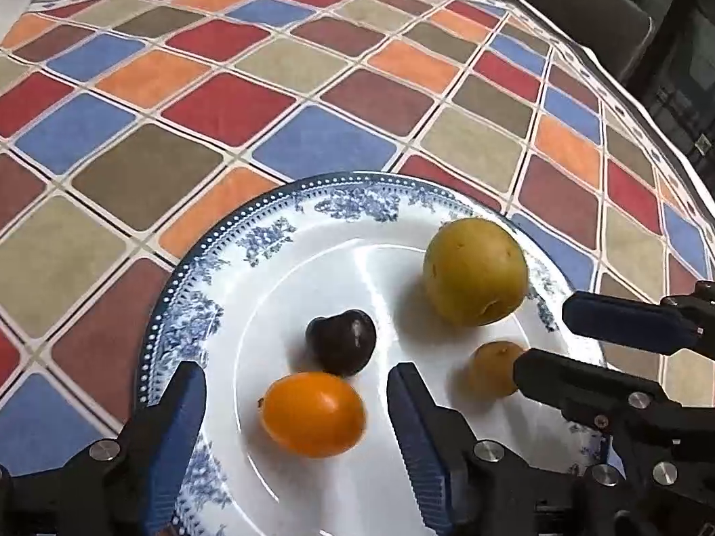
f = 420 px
<question>For a two-finger grasp, how wide is the orange near <310, 413>?</question>
<answer>36 mm</answer>
